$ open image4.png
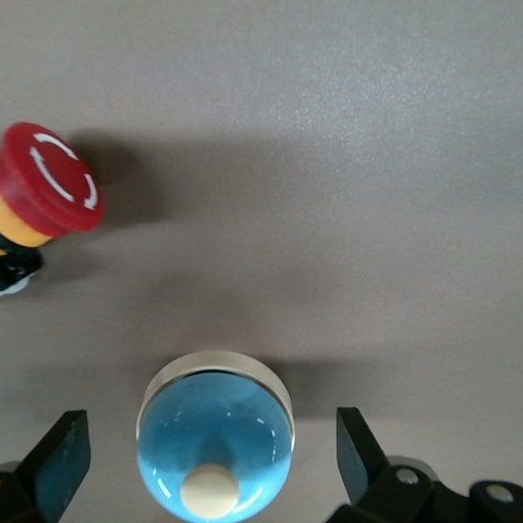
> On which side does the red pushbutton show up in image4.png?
left
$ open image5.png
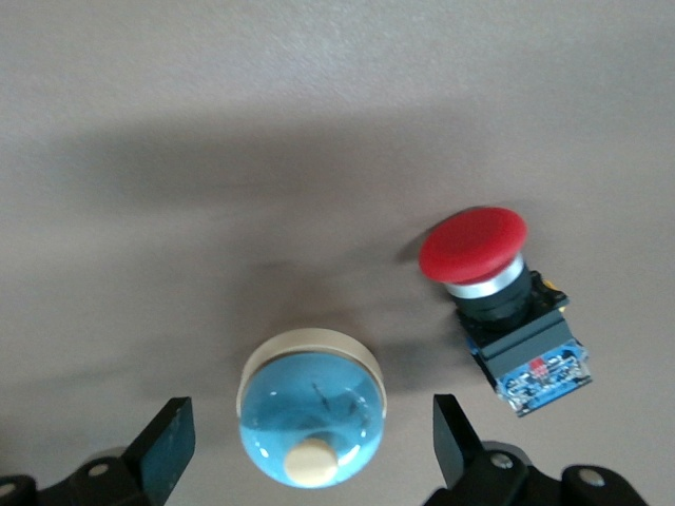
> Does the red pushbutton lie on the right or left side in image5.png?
right
